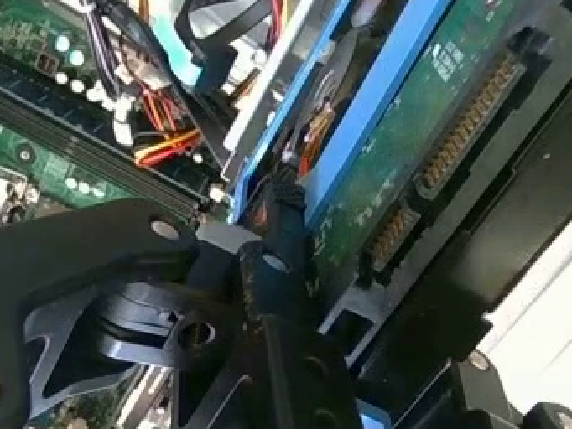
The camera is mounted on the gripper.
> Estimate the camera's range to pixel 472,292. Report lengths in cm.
Its depth is about 11.4 centimetres.
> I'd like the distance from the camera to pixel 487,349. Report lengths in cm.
Depth: 43.5 centimetres.
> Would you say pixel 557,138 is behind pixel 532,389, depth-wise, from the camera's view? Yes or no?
no
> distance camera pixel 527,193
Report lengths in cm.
10.5 centimetres, roughly.
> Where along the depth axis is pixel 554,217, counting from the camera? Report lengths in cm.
The depth is 10.6 centimetres.
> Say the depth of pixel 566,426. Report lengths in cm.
I'd say 11.4 centimetres.
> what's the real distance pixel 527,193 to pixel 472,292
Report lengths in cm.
Around 2.0 centimetres.
